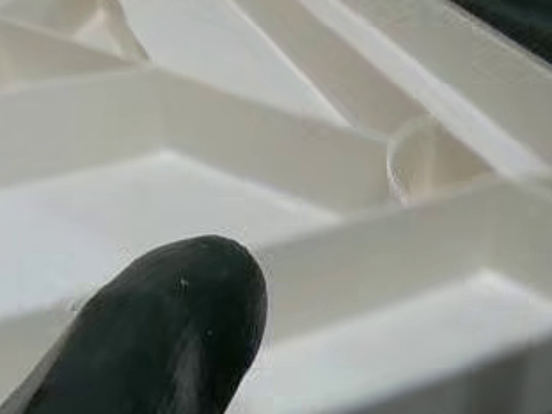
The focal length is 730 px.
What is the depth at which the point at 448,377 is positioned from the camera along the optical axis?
13.4 centimetres

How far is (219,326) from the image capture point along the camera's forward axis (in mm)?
82

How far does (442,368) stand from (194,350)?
0.074 m

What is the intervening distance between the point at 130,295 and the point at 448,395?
80 millimetres

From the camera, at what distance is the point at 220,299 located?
85mm

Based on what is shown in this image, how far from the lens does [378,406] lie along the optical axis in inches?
5.13

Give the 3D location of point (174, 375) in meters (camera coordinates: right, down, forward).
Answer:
(-0.009, 0.016, 0.069)

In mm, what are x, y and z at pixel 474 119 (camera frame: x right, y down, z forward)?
(63, -28, 222)

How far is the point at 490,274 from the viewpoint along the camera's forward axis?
16.2 centimetres

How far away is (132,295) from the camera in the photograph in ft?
0.257

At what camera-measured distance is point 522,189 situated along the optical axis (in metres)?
0.161

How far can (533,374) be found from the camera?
142 millimetres

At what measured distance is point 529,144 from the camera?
0.670 ft

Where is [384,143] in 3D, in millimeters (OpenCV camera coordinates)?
(31, -18, 200)

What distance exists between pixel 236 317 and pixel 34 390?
2.7 cm
